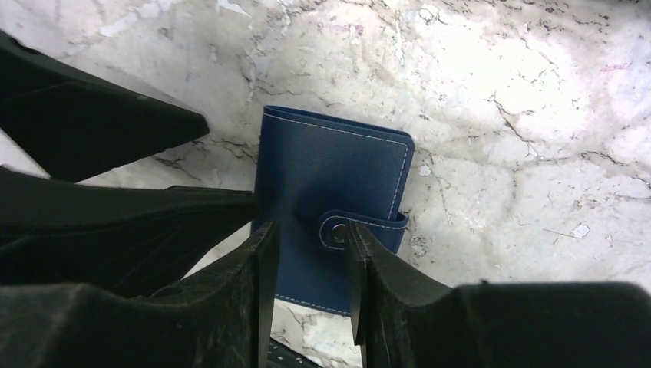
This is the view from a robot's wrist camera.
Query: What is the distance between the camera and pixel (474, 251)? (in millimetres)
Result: 179 mm
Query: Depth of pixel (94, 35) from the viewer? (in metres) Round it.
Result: 0.19 m
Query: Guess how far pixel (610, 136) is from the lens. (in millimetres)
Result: 150 mm
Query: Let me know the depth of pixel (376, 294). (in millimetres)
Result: 72 mm
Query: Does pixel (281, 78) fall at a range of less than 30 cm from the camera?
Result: yes
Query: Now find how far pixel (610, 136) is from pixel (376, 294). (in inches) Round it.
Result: 6 in
